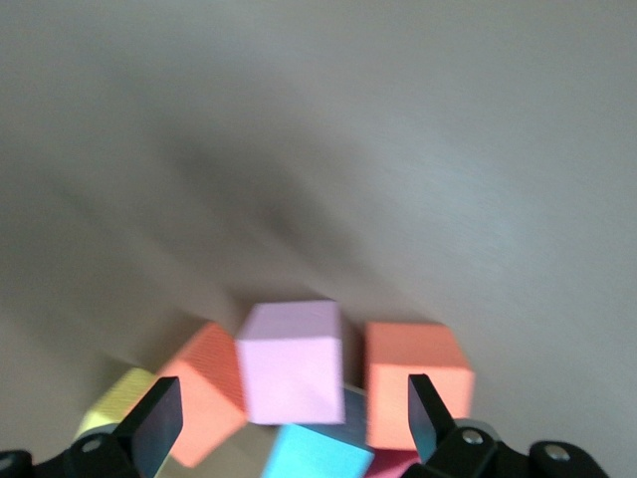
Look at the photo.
[request] Need to align with the pink block @ [390, 463]: what's my horizontal and vertical correction?
[reply] 6.2cm right and 11.4cm down
[request] how do i move the hand so it points straight at the blue block @ [306, 450], left/right and up/down
[reply] 0.2cm right and 8.8cm down
[request] Estimate the camera's range to the blue block @ [306, 450].
[reply] 25.2cm
[request] Does the orange block @ [204, 365] lie closer than 20cm to the tips of the claw?
[reply] Yes
[request] How far must I push the gripper forward so the fingertips line up with the pink block @ [390, 463]?
[reply] 9.9cm
